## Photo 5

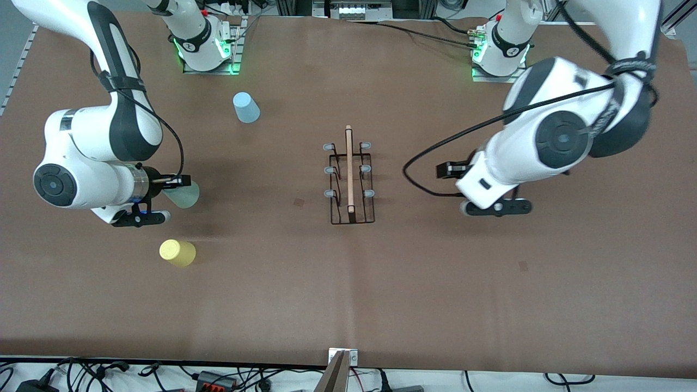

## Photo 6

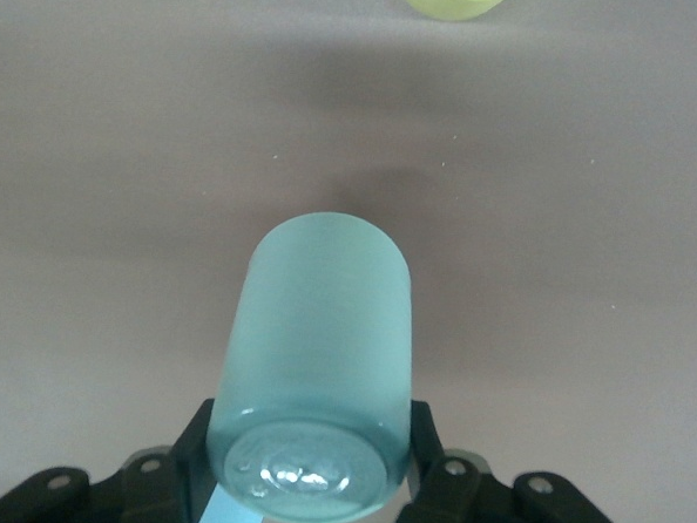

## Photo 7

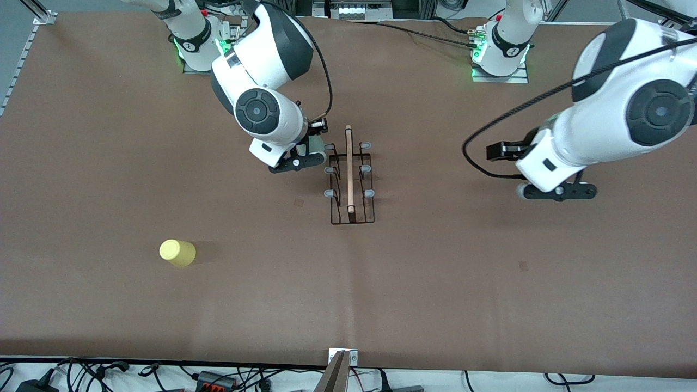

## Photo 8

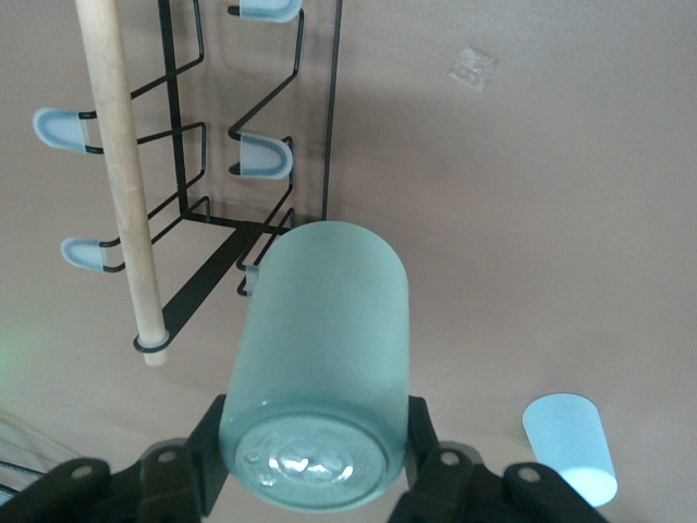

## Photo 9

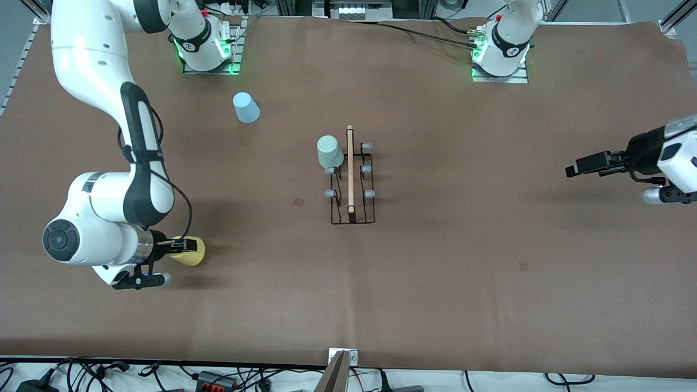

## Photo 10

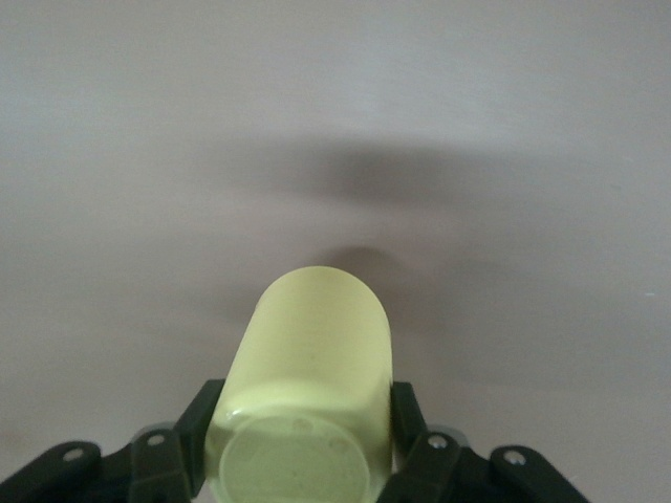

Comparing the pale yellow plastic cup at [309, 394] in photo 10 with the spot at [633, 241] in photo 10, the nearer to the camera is the pale yellow plastic cup at [309, 394] in photo 10.
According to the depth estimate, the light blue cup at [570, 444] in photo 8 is 39.3 cm from the camera.
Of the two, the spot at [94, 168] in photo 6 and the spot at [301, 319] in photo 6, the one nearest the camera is the spot at [301, 319] in photo 6.
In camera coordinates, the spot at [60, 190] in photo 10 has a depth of 26.5 cm.
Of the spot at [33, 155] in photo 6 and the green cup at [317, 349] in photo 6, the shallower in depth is the green cup at [317, 349] in photo 6.
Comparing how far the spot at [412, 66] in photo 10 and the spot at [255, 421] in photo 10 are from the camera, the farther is the spot at [412, 66] in photo 10.
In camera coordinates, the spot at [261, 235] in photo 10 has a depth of 25.6 cm.
